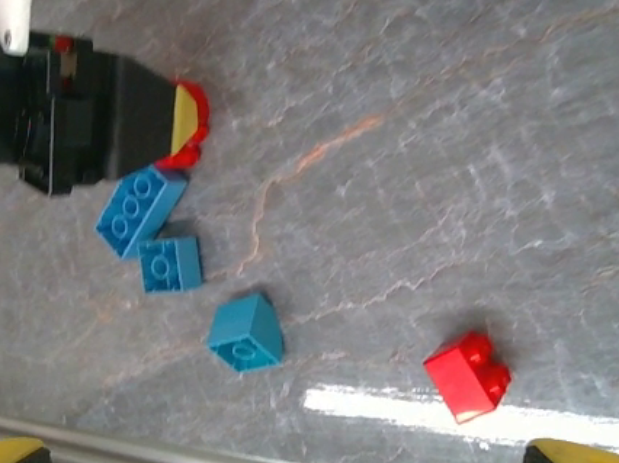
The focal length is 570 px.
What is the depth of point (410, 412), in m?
0.30
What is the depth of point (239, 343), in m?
0.32
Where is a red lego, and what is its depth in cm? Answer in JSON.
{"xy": [467, 375], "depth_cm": 24.8}
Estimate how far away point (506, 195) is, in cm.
26.2
